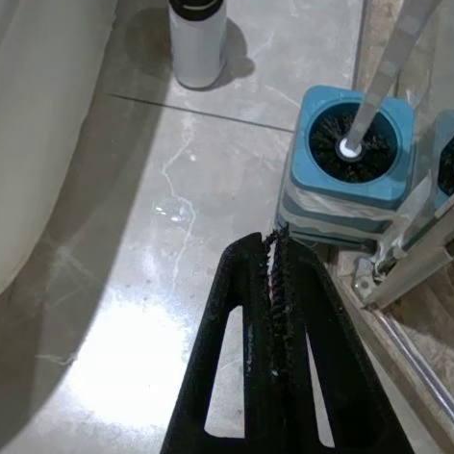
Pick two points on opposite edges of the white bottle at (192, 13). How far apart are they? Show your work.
Physical size ≈ 5.6 cm
Opposite edges: (169, 13), (225, 13)
Apparent size = 225 - 169 = 56 px
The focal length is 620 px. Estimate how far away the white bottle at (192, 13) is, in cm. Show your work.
Depth = focal length * physical size / apparent size = 620 * 5.6 / 56 = 62.0 cm
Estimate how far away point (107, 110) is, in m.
0.734
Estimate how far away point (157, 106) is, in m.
0.738
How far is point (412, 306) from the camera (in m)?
0.635
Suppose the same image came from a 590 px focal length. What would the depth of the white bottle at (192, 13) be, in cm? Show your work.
Depth = focal length * physical size / apparent size = 590 * 5.6 / 56 = 59.0 cm
